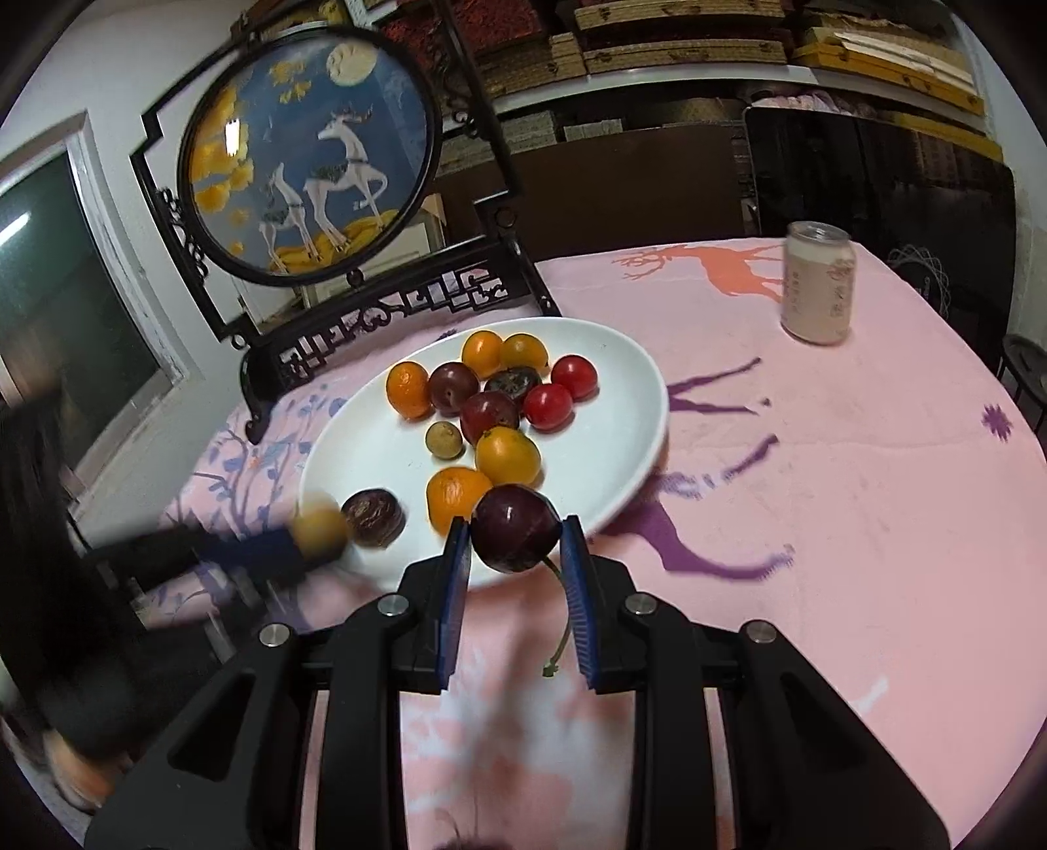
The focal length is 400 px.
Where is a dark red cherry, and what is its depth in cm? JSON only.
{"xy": [515, 528], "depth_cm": 11.7}
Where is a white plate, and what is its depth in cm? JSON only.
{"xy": [609, 354], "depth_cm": 28.8}
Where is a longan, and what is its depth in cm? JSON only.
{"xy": [319, 530], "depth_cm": 14.4}
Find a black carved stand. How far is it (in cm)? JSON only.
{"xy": [308, 164], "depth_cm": 31.0}
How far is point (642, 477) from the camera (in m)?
0.18
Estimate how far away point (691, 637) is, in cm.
6.7
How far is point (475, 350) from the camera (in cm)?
32.4
